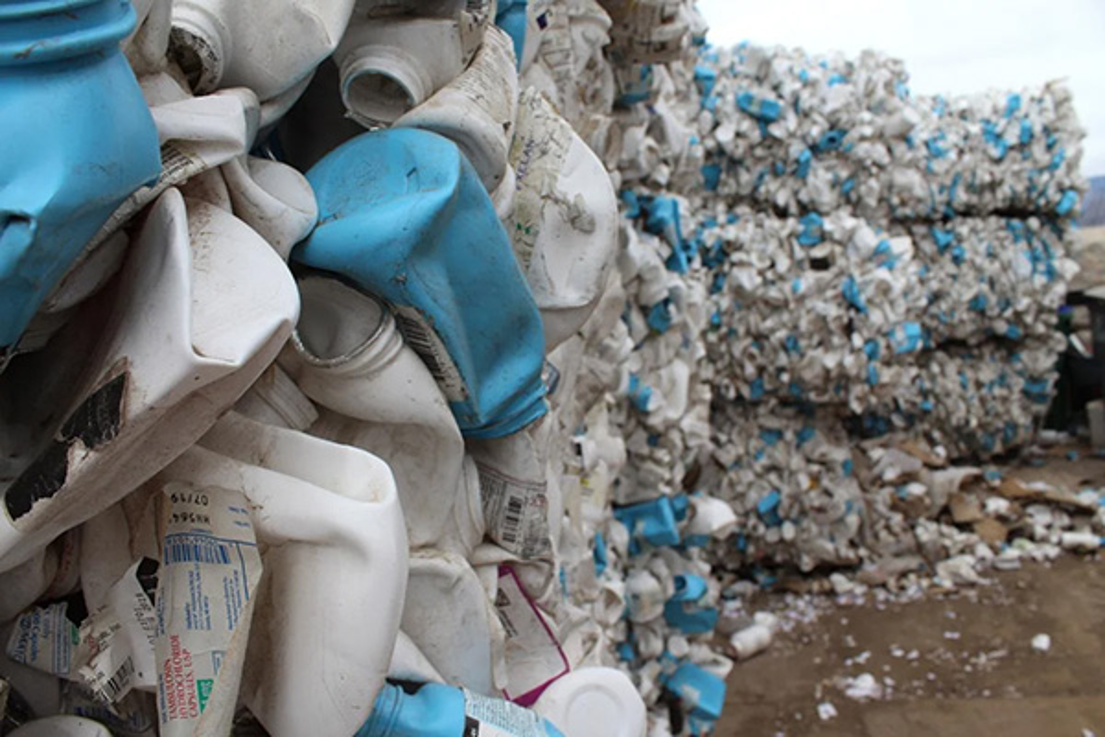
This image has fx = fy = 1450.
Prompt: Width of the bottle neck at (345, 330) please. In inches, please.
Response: Approximately 1.7 in.

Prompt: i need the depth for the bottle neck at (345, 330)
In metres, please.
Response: 0.536 m from the camera.

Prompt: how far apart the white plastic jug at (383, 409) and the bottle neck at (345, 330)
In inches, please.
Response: Estimated: 1.3 in.

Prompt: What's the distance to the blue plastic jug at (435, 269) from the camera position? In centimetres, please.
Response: Around 53.7 cm.

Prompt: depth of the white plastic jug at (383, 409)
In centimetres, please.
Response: Approximately 54.3 cm.

